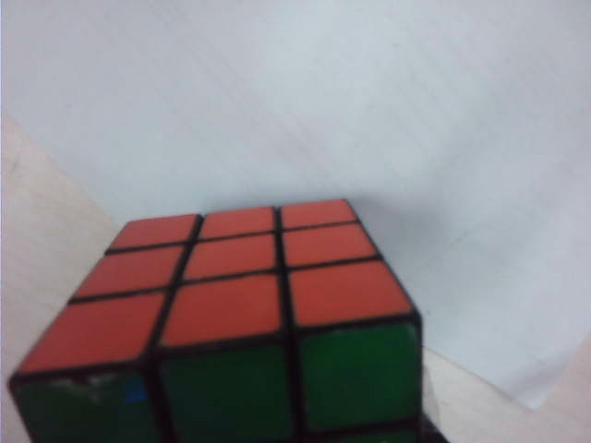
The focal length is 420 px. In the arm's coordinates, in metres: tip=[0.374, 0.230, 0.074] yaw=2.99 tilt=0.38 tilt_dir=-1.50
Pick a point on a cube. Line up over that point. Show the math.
Cube: at (263, 323)
Spot straight below the gripper: (284, 316)
Error right in the image ≈ 0.005 m, ignoring height (the point only appears left of the landing spot because of the viewpoint)
Error up in the image ≈ 0.026 m
Image right, in the arm's axes = (cos(yaw), sin(yaw)) = (cos(2.99), sin(2.99)) = (-0.989, 0.151)
Image up, in the arm's axes = (-sin(yaw), cos(yaw)) = (-0.151, -0.989)
Move = error right × image right + error up × image up = 0.005 × (-0.989, 0.151) + 0.026 × (-0.151, -0.989) = (-0.009, -0.025) m
Goal = tip + move = (0.374, 0.230) + (-0.009, -0.025) = (0.365, 0.205) m
Length of the move = √((-0.009)² + (-0.025)²) = 0.027 m
Lined up before moving (within 0.02 m)? 0.027 ≥ 0.02, so no
